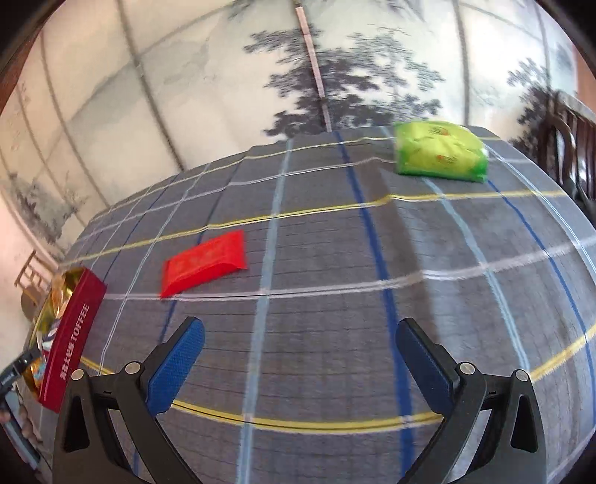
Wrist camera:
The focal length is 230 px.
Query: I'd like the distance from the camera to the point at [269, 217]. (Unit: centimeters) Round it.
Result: 28
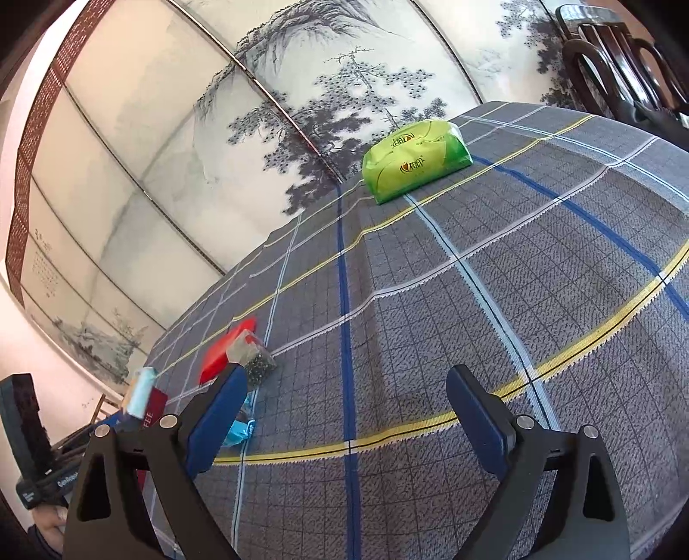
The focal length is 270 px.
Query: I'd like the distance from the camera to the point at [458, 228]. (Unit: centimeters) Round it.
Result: 21
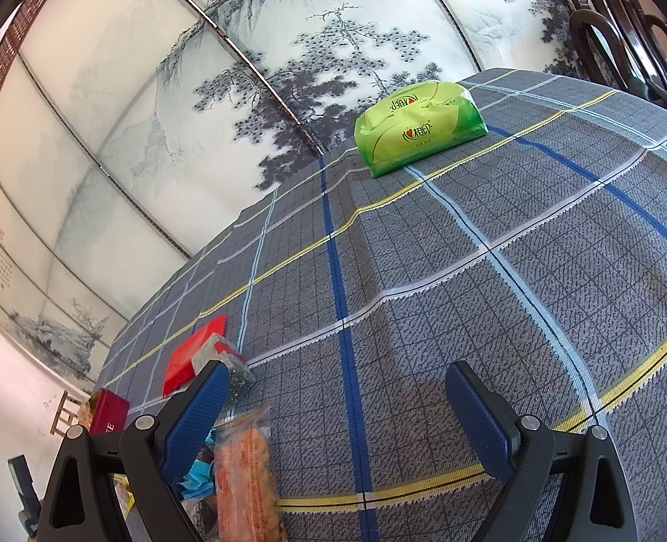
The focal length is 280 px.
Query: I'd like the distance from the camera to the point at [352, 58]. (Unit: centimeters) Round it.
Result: 50
